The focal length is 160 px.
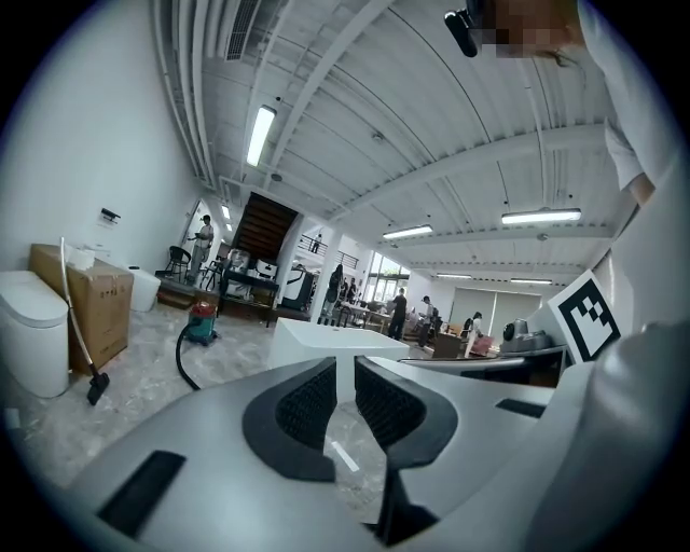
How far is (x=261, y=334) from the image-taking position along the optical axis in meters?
2.409

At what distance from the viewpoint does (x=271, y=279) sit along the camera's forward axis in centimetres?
413.5

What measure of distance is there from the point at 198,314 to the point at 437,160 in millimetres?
3350

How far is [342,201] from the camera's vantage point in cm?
329.8

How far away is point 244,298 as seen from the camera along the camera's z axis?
10.017 ft

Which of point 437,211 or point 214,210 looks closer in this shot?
point 437,211

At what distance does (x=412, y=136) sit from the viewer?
56.99 inches

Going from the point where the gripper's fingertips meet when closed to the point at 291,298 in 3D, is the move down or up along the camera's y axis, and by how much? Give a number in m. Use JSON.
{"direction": "down", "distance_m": 0.473}

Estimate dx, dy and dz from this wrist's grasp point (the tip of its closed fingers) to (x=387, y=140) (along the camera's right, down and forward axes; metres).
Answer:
(0.526, -1.730, 1.503)

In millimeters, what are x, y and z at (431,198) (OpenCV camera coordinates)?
(1491, -1336, 2416)

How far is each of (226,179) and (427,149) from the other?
11.834 feet

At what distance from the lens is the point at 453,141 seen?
51.36 inches

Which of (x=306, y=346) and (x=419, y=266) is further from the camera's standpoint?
(x=419, y=266)

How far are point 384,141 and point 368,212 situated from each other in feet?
6.126

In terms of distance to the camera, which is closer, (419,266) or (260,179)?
(260,179)

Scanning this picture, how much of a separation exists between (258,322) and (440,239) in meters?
4.351

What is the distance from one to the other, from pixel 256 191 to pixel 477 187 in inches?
162.77

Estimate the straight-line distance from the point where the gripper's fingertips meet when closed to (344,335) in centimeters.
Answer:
169.3

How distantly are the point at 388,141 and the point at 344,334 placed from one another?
2382 millimetres

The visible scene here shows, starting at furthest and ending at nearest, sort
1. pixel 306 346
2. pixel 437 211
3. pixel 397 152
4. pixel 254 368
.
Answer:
pixel 437 211 → pixel 397 152 → pixel 254 368 → pixel 306 346

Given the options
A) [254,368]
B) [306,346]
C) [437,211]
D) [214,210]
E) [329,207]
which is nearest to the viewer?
[306,346]

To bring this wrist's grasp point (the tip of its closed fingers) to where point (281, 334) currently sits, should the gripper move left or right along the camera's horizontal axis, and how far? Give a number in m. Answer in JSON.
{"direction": "left", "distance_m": 0.599}

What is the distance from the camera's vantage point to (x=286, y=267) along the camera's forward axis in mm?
3772

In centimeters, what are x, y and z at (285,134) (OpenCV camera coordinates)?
(-77.4, -189.3, 166.9)

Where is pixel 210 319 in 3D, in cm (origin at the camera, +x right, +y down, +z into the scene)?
(-150.6, 47.9, 151.5)

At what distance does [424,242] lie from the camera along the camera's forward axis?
12.344ft

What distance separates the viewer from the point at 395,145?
164.5 centimetres
